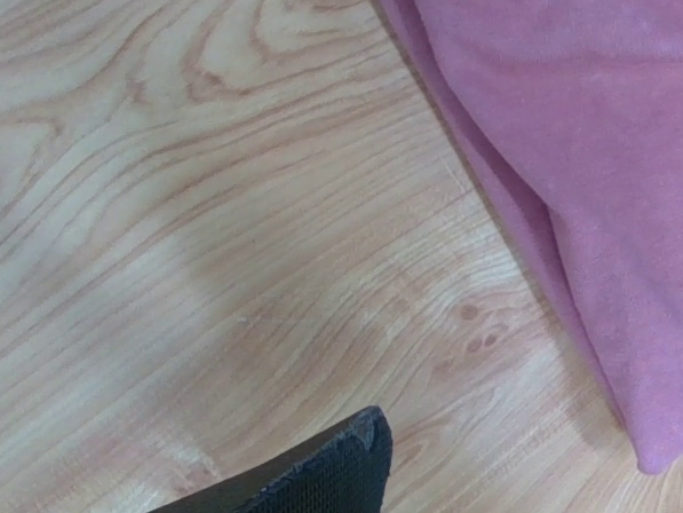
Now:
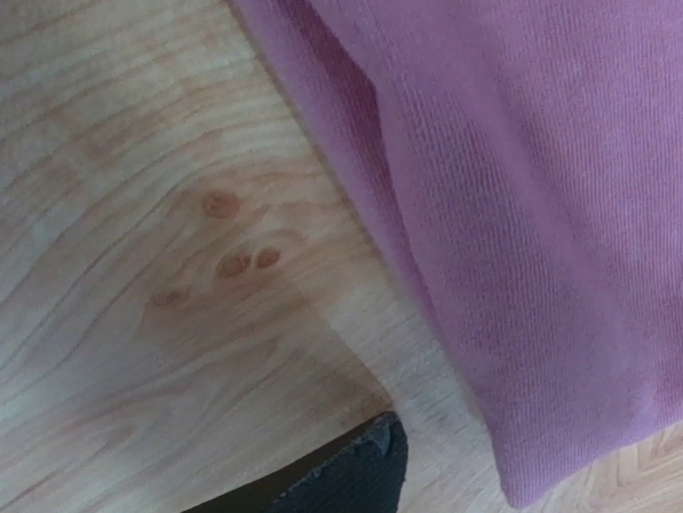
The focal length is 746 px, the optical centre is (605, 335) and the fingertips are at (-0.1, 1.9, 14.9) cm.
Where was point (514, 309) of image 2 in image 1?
[630, 324]
